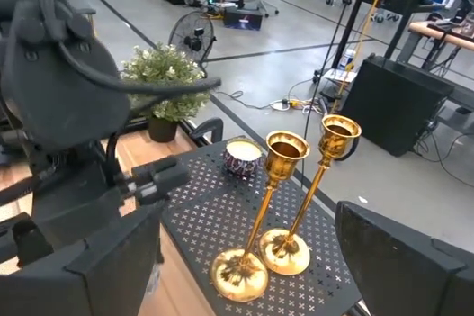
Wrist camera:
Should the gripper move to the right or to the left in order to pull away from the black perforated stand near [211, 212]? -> right
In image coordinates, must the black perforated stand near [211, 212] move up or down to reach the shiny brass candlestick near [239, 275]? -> down
